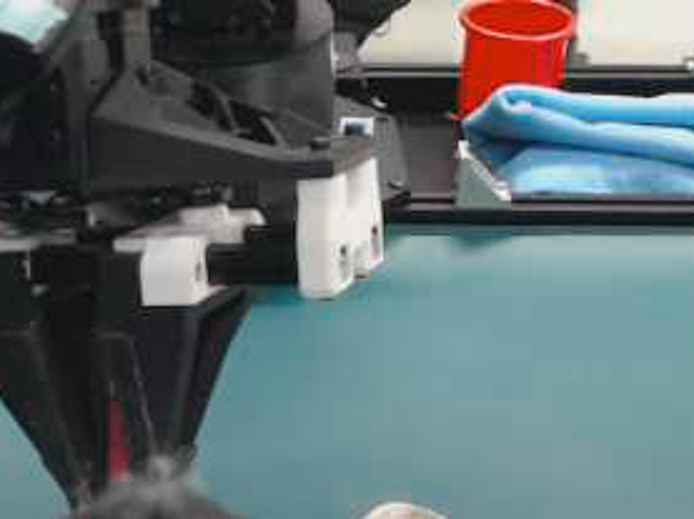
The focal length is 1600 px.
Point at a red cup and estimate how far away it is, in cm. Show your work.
Location: (514, 51)
Edges: (459, 58), (564, 58)
Apparent span = 564 - 459 = 105 px
Physical span ≈ 5.8 cm
Distance from the camera = focal length × physical span / apparent span = 1600 × 5.8 / 105 = 88.4 cm
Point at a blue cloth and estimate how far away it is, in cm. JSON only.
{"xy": [622, 126], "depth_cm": 84.0}
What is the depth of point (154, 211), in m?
0.381
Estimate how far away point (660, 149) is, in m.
0.834
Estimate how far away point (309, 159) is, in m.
0.368
